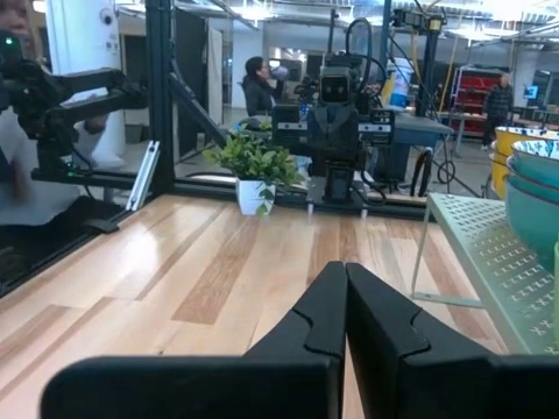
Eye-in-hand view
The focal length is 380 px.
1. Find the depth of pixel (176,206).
About 73.5 centimetres from the camera.
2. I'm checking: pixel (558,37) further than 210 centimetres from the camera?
Yes.
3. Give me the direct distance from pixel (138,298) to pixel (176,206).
Around 31.6 centimetres, point to point.
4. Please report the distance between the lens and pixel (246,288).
47.3 centimetres or so.
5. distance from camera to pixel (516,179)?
The camera is 24.0 centimetres from pixel (516,179).
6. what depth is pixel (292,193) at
Roughly 77.8 centimetres.
